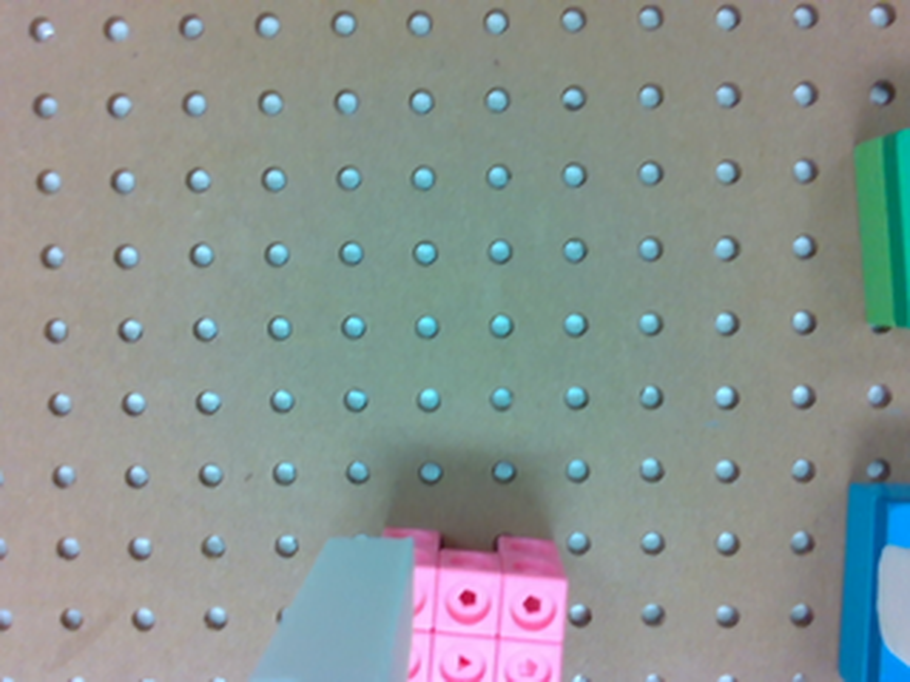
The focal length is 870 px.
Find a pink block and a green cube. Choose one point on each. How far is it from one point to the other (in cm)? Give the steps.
Pink block: at (490, 609), depth: about 25.7 cm
Green cube: at (882, 225), depth: about 27.4 cm
Difference across the image: about 16.8 cm
Depth difference = 27.4 - 25.7 = 1.7 cm
Distance = sqrt(difference across the image^2 + depth difference^2) = sqrt(16.8^2 + 1.7^2) = 16.9 cm
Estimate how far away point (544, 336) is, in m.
0.290
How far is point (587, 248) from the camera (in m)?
0.288
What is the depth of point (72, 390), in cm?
29.3
